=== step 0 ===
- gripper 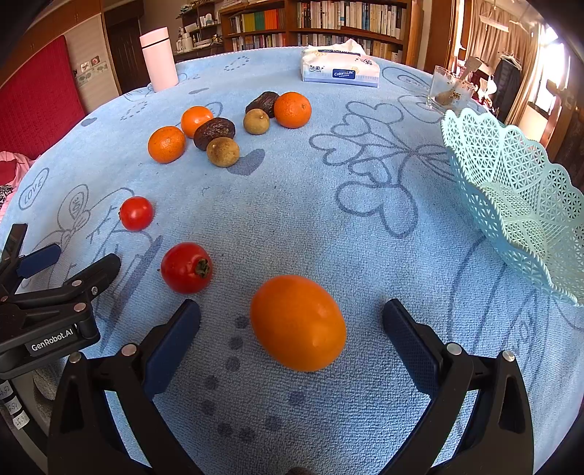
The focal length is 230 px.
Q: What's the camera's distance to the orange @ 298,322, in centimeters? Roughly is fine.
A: 8
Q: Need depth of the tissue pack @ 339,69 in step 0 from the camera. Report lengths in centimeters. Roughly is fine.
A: 27
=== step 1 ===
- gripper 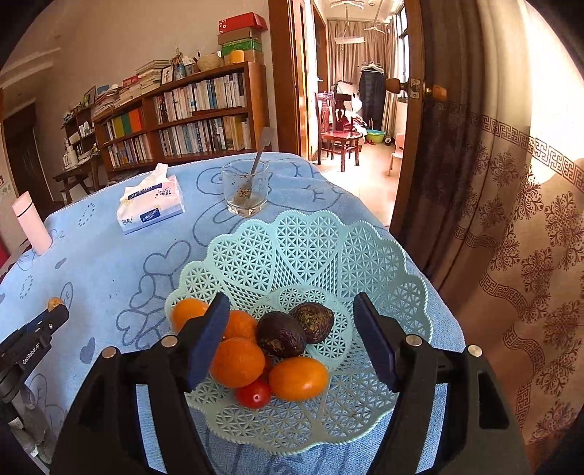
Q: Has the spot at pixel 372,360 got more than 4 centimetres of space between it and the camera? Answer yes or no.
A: Yes
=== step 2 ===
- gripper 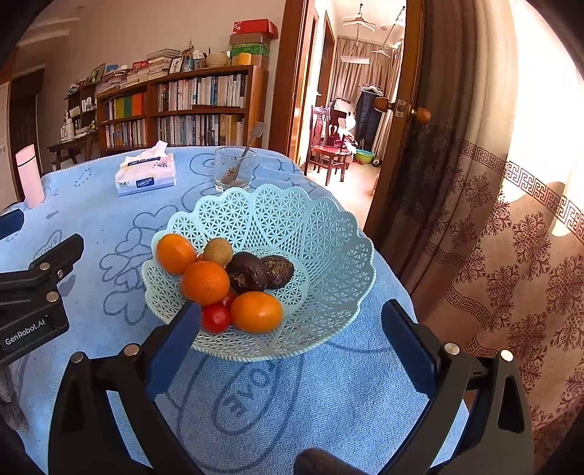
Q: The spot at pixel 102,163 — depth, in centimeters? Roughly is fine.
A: 42
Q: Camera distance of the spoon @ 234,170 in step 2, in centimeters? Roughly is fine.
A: 36
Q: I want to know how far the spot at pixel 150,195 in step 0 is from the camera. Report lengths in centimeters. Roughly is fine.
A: 16
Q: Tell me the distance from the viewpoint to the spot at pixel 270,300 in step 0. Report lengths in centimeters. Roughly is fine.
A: 9
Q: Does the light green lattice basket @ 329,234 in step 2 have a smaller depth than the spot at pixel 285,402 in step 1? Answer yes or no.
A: No
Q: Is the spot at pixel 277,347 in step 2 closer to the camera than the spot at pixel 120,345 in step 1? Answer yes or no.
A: Yes
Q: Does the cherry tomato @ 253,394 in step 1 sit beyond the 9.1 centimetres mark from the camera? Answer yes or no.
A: Yes
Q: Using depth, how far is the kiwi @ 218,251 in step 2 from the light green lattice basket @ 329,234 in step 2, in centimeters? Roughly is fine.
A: 13
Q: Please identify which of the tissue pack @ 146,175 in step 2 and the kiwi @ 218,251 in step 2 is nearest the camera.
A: kiwi
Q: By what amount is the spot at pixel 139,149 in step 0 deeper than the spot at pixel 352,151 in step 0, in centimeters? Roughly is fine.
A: 3
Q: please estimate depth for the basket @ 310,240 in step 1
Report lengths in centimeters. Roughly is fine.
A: 24
